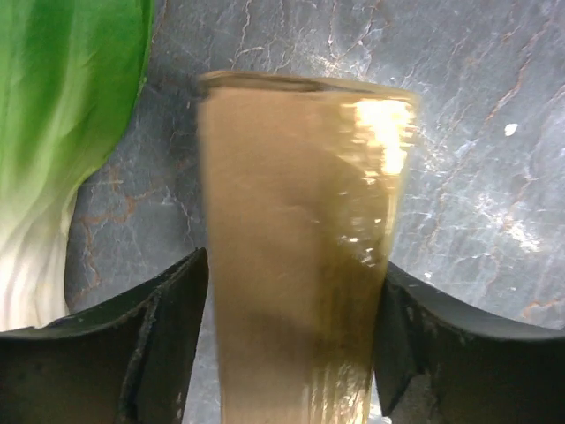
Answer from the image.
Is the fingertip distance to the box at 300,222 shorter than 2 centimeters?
No

